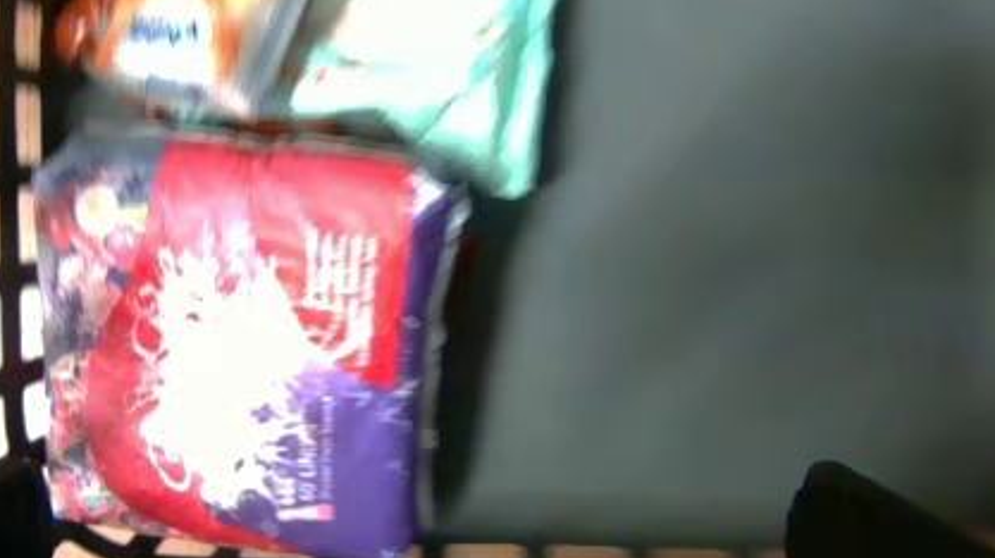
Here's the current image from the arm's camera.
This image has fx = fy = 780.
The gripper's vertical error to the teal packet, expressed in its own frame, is 1.2 centimetres up.
